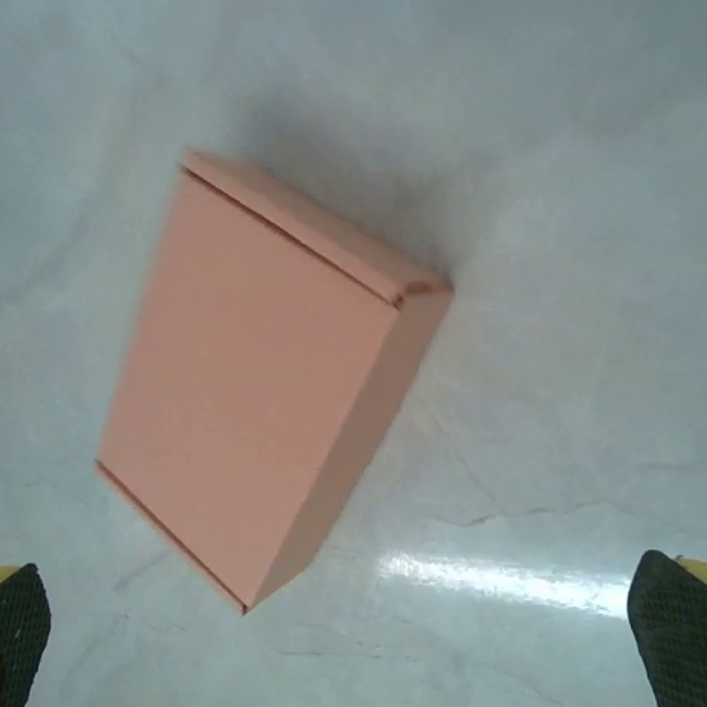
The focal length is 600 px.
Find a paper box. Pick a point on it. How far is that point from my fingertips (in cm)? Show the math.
Where the fingertips would meet: at (340, 594), depth ≈ 9.3 cm
Paper box: at (263, 397), depth ≈ 21.3 cm
Forward = object depth - fingertip depth = 21.3 - 9.3 = 12.0 cm
Right of the fingertips ≈ -2.5 cm
Down from the fingertips ≈ -2.5 cm
Distance = √(forward² + right² + down²) = √(12.0² + (-2.5)² + (-2.5)²) = 12.5 cm
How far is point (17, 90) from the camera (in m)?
0.334
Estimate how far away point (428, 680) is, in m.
0.251
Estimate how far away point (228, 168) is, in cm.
22.3
